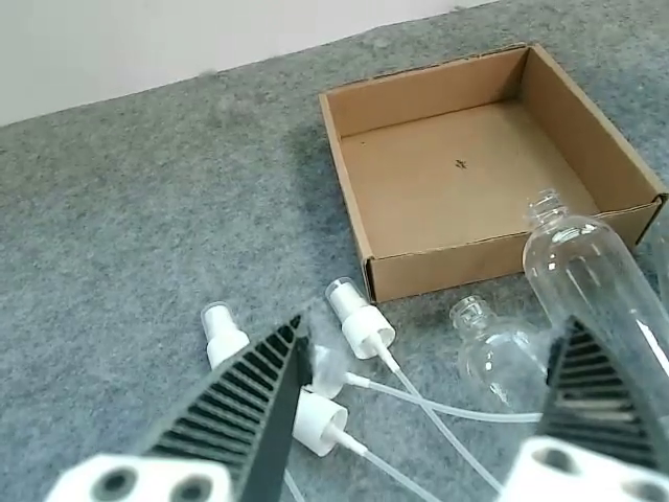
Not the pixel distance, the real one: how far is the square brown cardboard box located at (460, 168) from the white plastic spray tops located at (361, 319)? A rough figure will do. The estimated distance from the white plastic spray tops located at (361, 319) to the square brown cardboard box located at (460, 168) is 14 centimeters.
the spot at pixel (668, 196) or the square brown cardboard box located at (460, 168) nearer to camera Checking the spot at pixel (668, 196) against the square brown cardboard box located at (460, 168), the one with less depth is the spot at pixel (668, 196).
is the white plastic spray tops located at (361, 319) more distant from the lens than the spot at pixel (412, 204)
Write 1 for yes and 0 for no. 0
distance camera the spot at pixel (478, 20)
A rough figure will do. In this image, the depth of the spot at pixel (478, 20) is roughly 43 centimeters.
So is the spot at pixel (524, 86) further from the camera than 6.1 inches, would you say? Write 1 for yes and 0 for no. 1
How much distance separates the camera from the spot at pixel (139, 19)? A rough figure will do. From the viewpoint of this photo, the spot at pixel (139, 19) is 39 centimeters away.
